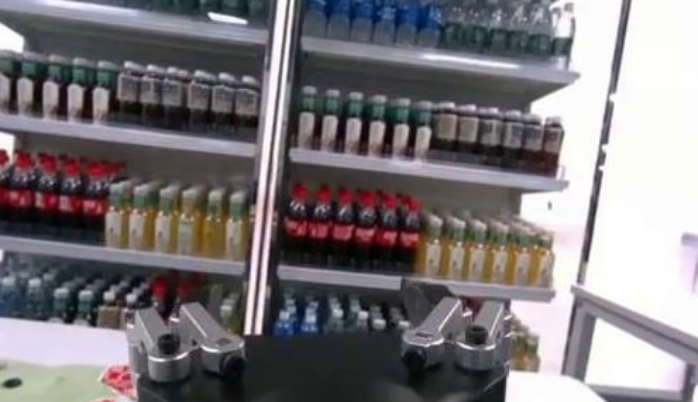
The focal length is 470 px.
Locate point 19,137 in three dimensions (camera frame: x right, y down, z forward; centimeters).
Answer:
(-119.0, -22.9, 162.2)

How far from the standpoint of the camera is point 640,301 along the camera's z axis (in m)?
1.24

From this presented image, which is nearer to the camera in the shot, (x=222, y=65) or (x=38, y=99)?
(x=38, y=99)

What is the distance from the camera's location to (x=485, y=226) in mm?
1488

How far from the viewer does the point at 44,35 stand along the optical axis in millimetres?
1590

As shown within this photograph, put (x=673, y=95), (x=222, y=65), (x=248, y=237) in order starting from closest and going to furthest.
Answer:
1. (x=248, y=237)
2. (x=222, y=65)
3. (x=673, y=95)

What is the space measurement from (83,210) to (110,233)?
0.343 ft

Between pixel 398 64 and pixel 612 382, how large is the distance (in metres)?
1.85

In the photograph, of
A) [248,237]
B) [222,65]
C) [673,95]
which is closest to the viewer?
[248,237]

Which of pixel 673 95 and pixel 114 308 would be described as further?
pixel 673 95

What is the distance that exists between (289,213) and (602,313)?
0.90 m

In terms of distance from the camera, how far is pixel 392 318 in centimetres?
152.5

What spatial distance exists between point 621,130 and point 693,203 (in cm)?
49.1

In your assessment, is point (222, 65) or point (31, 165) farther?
point (222, 65)

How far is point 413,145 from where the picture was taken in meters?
1.50

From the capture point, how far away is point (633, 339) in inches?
87.50

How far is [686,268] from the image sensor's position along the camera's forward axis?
1.32 meters

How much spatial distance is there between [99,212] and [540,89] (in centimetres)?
150.0

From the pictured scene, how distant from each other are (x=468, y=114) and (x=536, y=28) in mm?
351

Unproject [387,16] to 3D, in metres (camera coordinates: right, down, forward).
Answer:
(0.115, -0.569, 1.475)

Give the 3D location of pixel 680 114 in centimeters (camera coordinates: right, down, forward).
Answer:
(148.0, -38.2, 217.8)

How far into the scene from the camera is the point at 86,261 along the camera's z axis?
1.57 metres

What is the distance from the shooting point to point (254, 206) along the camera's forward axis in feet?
4.27
